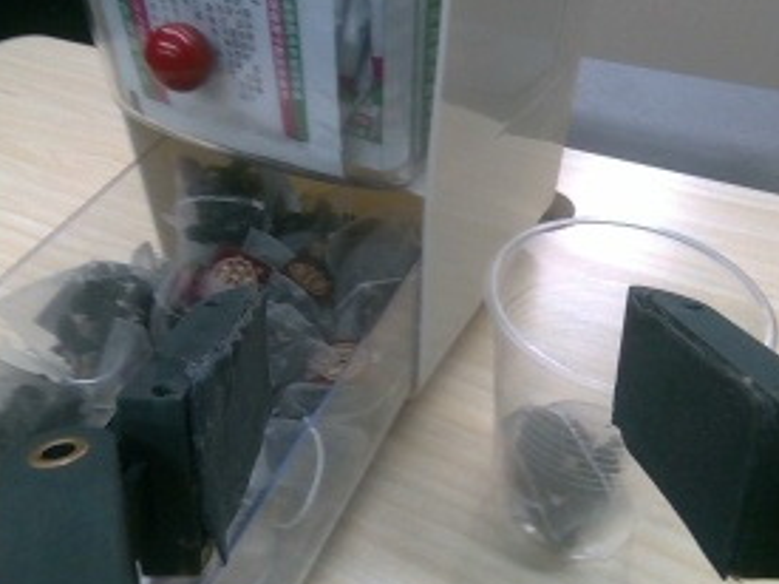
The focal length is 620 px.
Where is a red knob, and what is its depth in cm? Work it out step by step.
Position in the image: (182, 58)
Edges: (145, 56), (213, 56)
Apparent span = 213 - 145 = 68 px
Physical span ≈ 1.7 cm
Distance from the camera = focal length · physical span / apparent span = 620 · 1.7 / 68 = 15.5 cm
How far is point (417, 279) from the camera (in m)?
0.189
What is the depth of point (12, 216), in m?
0.349
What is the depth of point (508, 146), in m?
0.222
